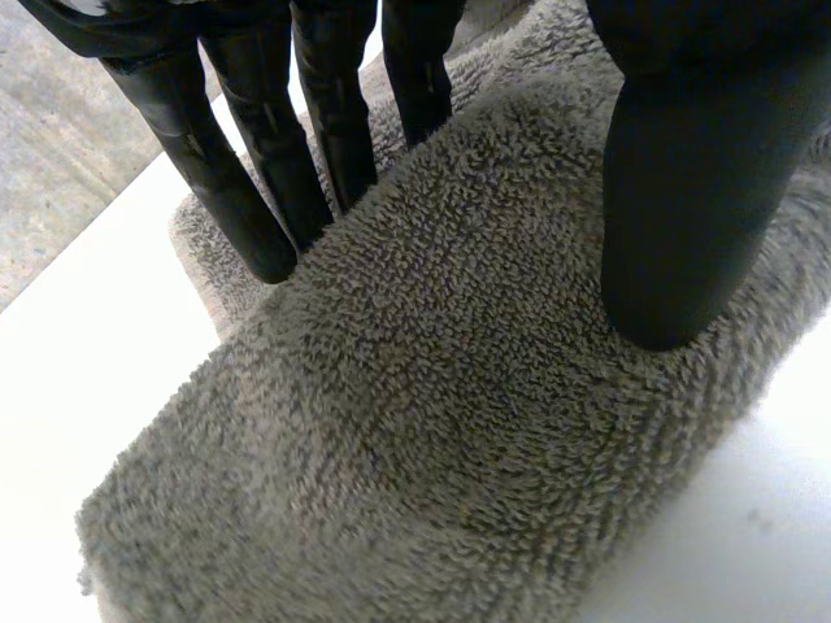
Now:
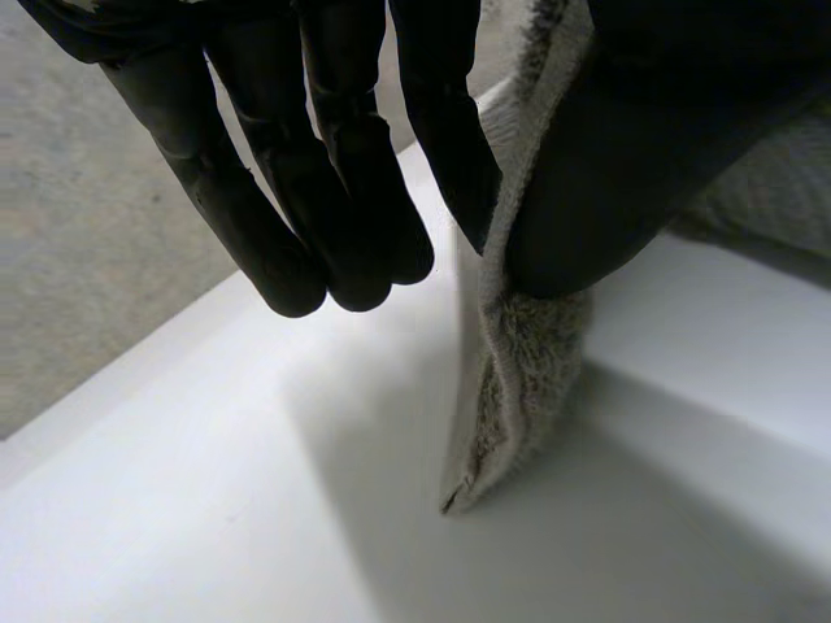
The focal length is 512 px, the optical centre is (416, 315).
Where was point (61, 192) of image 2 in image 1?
out of view
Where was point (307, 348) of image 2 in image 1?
[48, 427]
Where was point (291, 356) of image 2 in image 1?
[33, 439]
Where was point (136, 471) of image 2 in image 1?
out of view
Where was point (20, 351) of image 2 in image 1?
out of view
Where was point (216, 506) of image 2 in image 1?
out of view
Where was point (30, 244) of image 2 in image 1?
out of view
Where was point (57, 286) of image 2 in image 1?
out of view
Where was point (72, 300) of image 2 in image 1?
out of view
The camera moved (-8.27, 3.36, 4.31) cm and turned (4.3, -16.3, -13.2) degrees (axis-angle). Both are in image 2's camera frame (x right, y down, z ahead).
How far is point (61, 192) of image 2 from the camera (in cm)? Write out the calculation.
In image 1: out of view, so can't triangulate
Estimated depth: about 45.6 cm
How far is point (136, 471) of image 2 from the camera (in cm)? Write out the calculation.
In image 1: out of view, so can't triangulate
Estimated depth: about 32.3 cm
